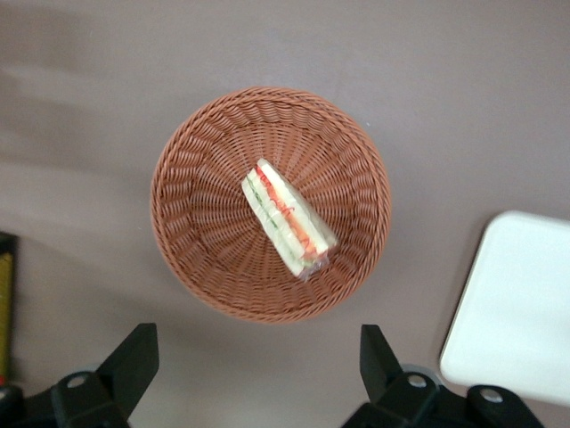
end effector tip to the basket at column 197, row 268 distance	12 inches
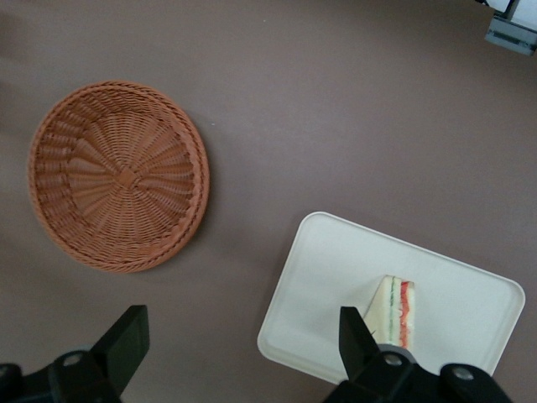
end effector tip to the sandwich distance	16 inches
